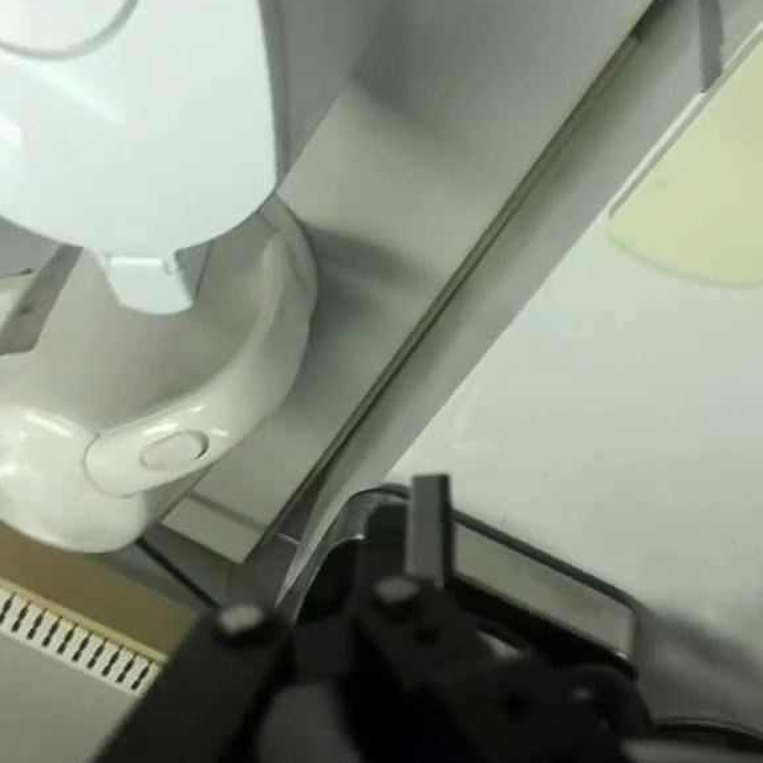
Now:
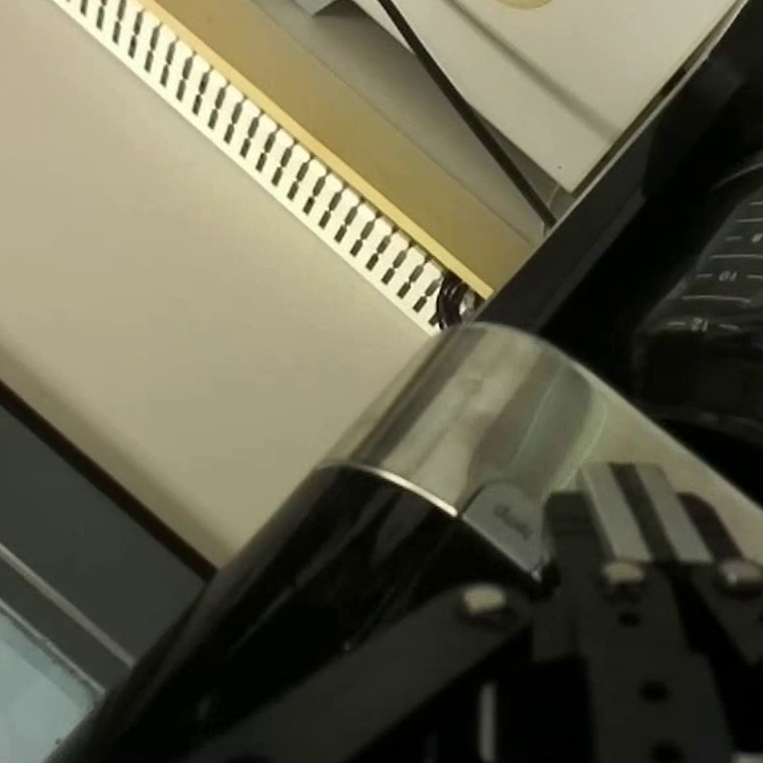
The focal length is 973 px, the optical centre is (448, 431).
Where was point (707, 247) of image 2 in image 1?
hidden
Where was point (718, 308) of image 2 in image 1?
hidden
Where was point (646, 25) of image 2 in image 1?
[280, 472]
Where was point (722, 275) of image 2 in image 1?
hidden
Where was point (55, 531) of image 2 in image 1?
out of view
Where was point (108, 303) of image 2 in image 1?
out of view
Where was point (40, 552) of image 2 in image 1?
out of view
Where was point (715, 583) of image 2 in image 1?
on the gripper
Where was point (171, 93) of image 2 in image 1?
out of view
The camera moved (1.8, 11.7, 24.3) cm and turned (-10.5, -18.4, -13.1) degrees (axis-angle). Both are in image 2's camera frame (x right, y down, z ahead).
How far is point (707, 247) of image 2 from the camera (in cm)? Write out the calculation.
In image 1: hidden, so can't triangulate
Depth ≈ 29.7 cm
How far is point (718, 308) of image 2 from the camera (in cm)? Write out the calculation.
In image 1: hidden, so can't triangulate
Depth ≈ 27.3 cm
